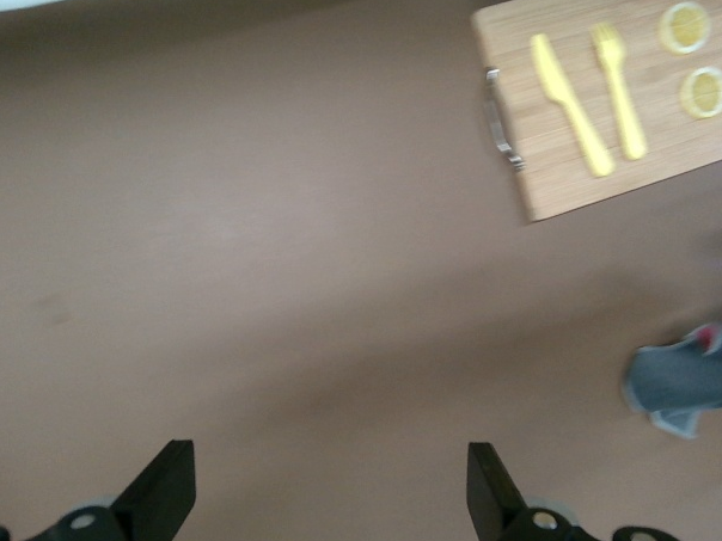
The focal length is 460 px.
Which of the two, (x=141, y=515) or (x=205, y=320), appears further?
(x=205, y=320)

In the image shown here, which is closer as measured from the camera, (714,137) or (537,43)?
(537,43)

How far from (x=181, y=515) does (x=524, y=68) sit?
21.02 inches

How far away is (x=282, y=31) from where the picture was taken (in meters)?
0.484

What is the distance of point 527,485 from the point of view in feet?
1.766

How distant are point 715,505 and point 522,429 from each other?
291 millimetres

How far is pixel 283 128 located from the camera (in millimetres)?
486

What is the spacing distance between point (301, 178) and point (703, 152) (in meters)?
0.485

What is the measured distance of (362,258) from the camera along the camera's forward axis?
503 mm

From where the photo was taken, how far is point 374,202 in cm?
50.3

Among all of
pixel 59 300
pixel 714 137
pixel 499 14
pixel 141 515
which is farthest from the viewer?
pixel 714 137

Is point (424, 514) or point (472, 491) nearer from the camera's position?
point (472, 491)

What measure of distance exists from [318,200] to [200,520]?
359mm

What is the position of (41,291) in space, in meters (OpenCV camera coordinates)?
(-0.314, 0.021, 0.451)

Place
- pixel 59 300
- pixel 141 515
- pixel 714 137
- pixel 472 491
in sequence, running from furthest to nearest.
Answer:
pixel 714 137
pixel 59 300
pixel 472 491
pixel 141 515

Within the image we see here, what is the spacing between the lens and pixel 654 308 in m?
0.563

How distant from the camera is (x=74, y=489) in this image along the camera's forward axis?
18.05 inches

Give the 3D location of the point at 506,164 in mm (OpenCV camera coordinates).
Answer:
(165, -121, 526)

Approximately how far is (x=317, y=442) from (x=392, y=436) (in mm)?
83

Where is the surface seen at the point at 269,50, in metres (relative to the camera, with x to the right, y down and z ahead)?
(-0.095, -0.229, 0.482)

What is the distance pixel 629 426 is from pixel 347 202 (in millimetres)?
439

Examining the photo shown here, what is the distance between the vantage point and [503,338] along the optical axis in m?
0.530

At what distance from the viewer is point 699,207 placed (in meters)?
0.569
